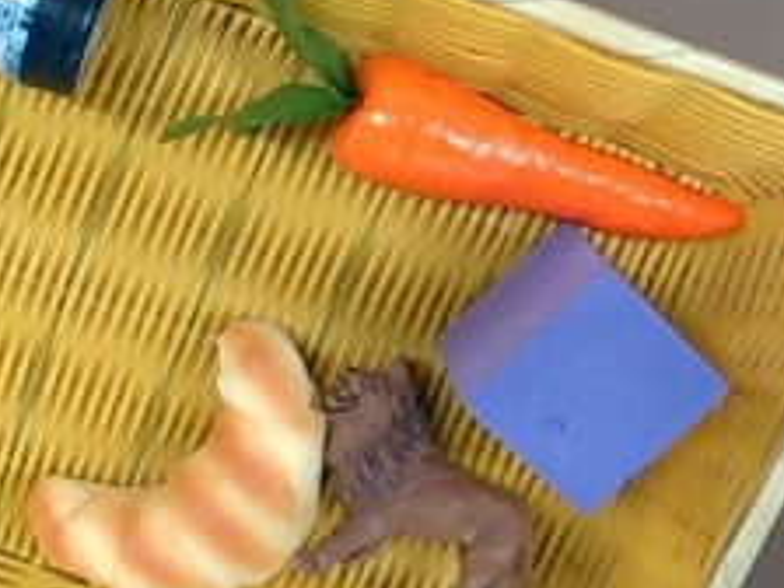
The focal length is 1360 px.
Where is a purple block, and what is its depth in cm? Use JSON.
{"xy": [565, 355], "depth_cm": 42.2}
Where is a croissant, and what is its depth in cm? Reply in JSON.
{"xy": [222, 526], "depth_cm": 46.3}
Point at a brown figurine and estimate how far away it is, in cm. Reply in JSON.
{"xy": [393, 477], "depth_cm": 46.5}
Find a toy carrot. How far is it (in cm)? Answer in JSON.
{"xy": [425, 134], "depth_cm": 43.0}
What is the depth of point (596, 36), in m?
0.392
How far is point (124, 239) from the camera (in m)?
0.473
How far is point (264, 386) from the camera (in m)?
0.461
